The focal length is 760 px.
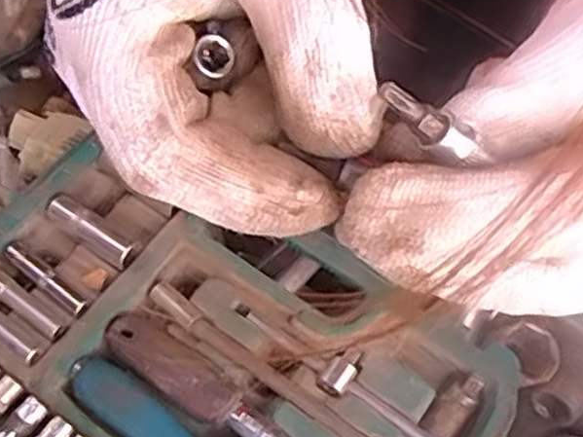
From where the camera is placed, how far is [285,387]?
0.35 m

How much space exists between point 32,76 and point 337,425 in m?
0.31

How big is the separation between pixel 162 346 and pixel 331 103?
19.1 cm

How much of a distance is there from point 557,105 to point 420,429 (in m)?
0.20

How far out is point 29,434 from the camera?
0.32 metres

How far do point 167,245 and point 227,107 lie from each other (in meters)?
0.18

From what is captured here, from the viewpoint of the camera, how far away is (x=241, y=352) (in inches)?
13.89

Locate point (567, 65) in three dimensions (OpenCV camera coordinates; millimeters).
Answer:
(66, -37, 193)

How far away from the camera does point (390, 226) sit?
17.7 centimetres

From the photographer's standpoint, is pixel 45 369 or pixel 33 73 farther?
pixel 33 73

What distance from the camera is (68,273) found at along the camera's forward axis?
0.36 meters

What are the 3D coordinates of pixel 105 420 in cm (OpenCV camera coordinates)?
(-8.2, 8.9, 32.5)

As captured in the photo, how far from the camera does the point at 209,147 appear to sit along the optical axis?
0.596 feet

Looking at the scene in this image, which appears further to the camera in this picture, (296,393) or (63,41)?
(296,393)

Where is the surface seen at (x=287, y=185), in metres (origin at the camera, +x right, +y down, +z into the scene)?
(-0.001, -0.008, 0.185)

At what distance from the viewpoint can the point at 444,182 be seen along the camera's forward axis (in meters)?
0.17

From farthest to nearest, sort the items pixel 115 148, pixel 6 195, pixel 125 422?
pixel 6 195 → pixel 125 422 → pixel 115 148

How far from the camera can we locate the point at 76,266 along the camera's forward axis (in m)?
0.37

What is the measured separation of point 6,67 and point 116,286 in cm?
22.3

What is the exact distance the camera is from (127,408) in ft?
1.07

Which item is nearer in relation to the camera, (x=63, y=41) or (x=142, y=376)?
(x=63, y=41)

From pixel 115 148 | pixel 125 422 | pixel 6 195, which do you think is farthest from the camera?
pixel 6 195

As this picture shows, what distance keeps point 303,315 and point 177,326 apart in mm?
60
